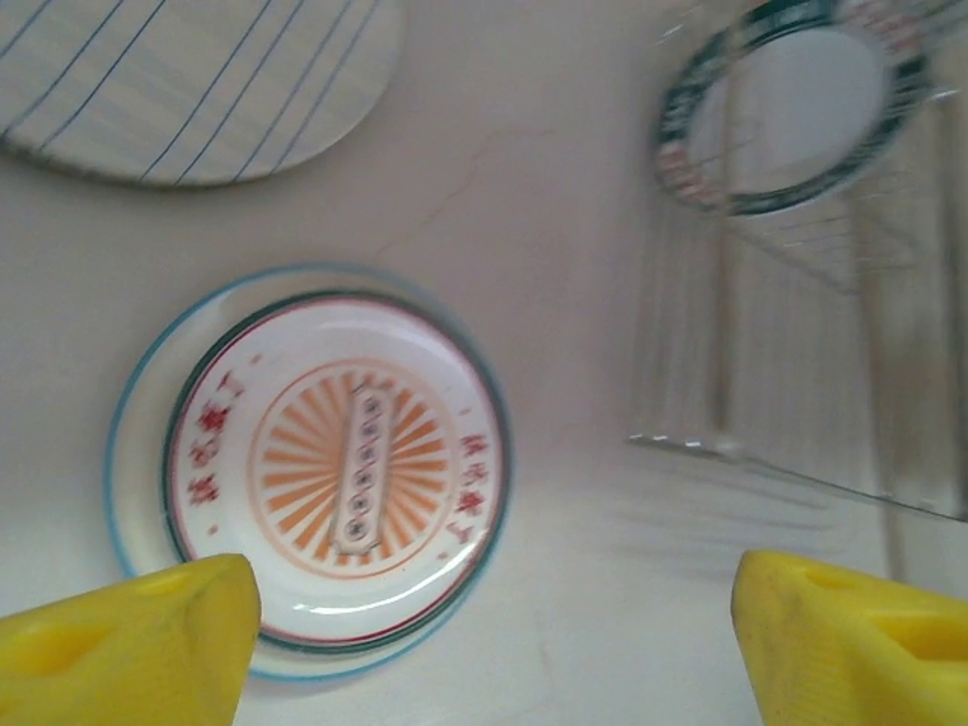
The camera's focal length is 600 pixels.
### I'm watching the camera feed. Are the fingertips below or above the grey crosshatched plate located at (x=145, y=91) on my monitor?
Below.

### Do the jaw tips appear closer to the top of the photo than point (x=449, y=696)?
Yes.

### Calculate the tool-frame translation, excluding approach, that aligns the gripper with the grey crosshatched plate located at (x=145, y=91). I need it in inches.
Left: 6.3 in, then up: 2.6 in.

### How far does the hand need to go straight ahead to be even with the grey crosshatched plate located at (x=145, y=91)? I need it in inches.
~9.0 in.

